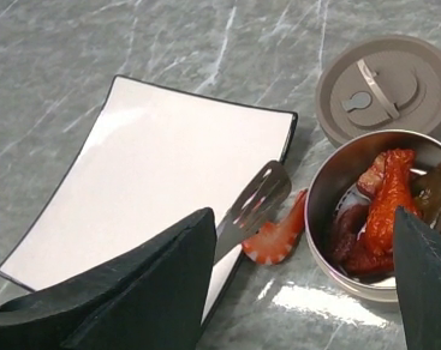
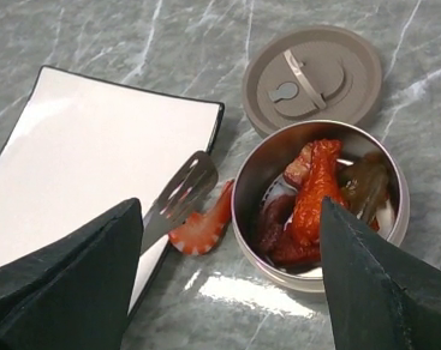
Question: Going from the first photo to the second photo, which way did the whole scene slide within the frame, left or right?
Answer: left

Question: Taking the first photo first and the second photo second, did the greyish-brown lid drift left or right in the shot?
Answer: left

